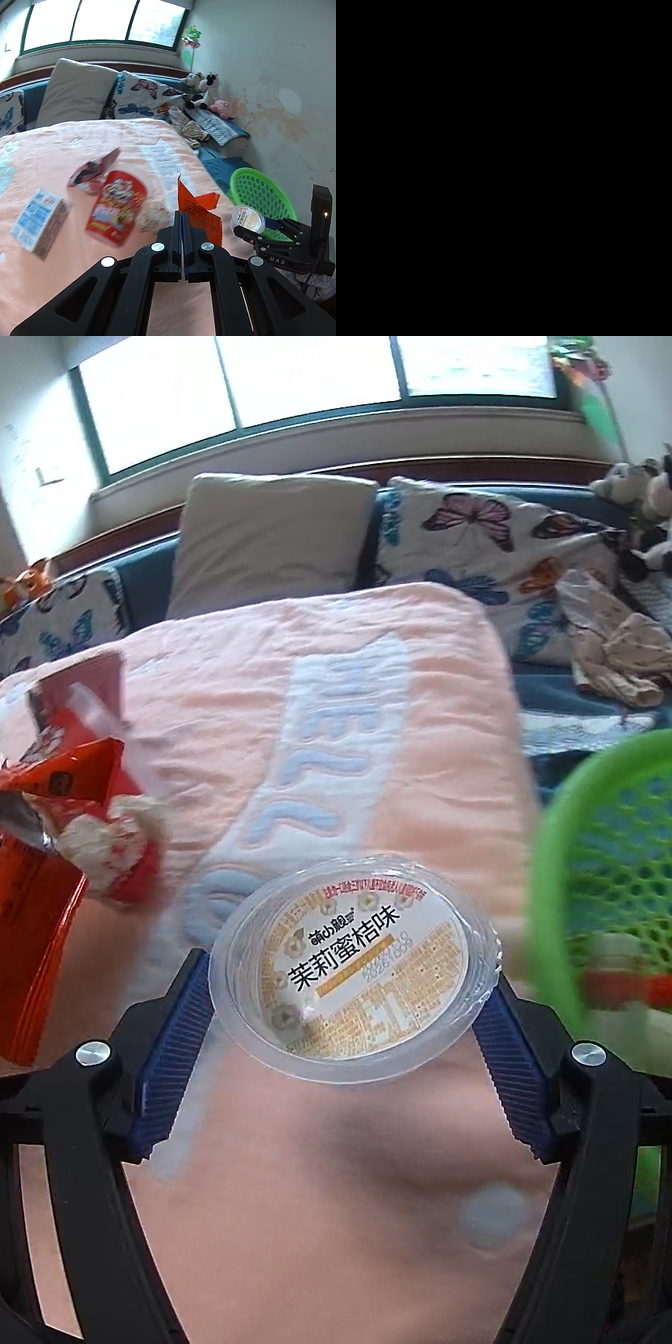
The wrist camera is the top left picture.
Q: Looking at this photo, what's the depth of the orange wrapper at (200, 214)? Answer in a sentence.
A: The depth at the orange wrapper at (200, 214) is 14.4 cm.
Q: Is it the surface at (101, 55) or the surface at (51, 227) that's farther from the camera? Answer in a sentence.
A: Seen from the camera, of the surface at (101, 55) and the surface at (51, 227) the further one is the surface at (101, 55).
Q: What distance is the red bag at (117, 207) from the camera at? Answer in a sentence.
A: In camera coordinates, the red bag at (117, 207) has a depth of 20.9 cm.
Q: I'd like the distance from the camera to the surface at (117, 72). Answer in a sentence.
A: Judging by eye, the surface at (117, 72) is 98.5 cm from the camera.
